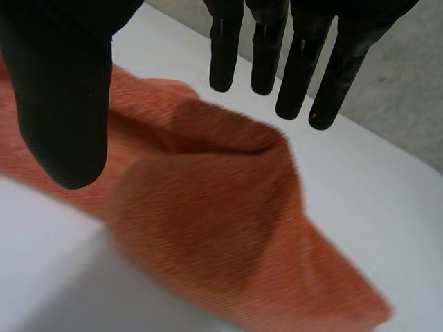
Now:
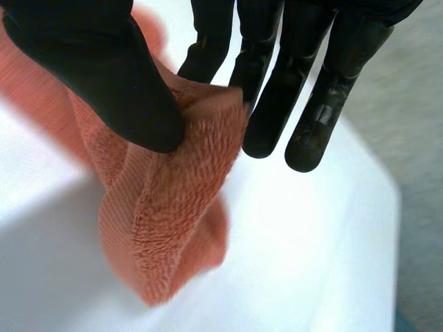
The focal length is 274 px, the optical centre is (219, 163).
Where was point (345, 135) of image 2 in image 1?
[373, 138]
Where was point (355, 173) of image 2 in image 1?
[404, 172]
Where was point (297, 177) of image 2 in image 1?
[365, 193]
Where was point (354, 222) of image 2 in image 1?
[436, 221]
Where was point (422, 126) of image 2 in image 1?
out of view
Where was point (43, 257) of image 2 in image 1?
out of view
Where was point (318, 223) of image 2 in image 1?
[409, 234]
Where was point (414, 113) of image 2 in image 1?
[432, 97]
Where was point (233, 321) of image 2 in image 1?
out of view
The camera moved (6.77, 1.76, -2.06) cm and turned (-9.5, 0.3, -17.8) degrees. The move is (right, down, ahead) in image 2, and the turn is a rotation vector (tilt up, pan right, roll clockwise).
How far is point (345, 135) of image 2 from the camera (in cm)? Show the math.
Same point in image 1: (373, 138)
Lens distortion: small
Without the rotation = (373, 138) rotated by (9.5, -0.3, 17.8) degrees = (381, 141)
Parallax in x = 381 − 345 = 36 px
Pixels from centre = 381 − 219 = 162 px
Depth = (focal length × move right − pixels from centre × move ahead) / parallax = (274 × 6.77 − 162 × (-2.06)) / 36 = (1854.98 − (-333.72)) / 36 = 2188.7 / 36 = 60.8 cm
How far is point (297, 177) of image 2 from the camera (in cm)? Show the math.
Same point in image 1: (365, 193)
Lens distortion: small
Without the rotation = (365, 193) rotated by (9.5, -0.3, 17.8) degrees = (352, 190)
Parallax in x = 352 − 297 = 55 px
Pixels from centre = 352 − 219 = 133 px
Depth = (focal length × move right − pixels from centre × move ahead) / parallax = (274 × 6.77 − 133 × (-2.06)) / 55 = (1854.98 − (-273.98)) / 55 = 2128.96 / 55 = 38.7 cm
